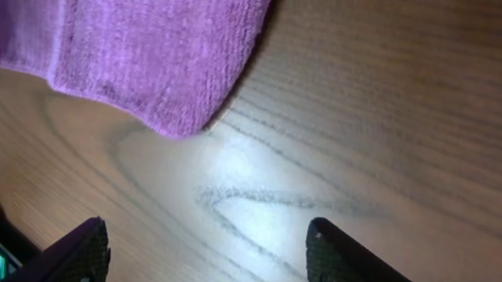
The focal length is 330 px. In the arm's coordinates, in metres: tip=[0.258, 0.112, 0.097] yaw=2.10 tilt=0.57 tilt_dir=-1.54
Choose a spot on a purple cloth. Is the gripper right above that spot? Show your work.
Purple cloth: pixel (123, 16)
Going straight down, the gripper lands at: (300, 154)
Error right in the image ≈ -0.132 m
Error up in the image ≈ 0.085 m
Image right, in the arm's axes = (cos(yaw), sin(yaw)) = (cos(2.10), sin(2.10)) = (-0.505, 0.863)
Image up, in the arm's axes = (-sin(yaw), cos(yaw)) = (-0.863, -0.505)
Move = error right × image right + error up × image up = -0.132 × (-0.505, 0.863) + 0.085 × (-0.863, -0.505) = (-0.007, -0.157) m
Goal = tip + move = (0.258, 0.112) + (-0.007, -0.157) = (0.251, -0.045) m
Distance to move = √((-0.007)² + (-0.157)²) = 0.157 m
Lined up (within 0.02 m)? 0.157 ≥ 0.02, so no
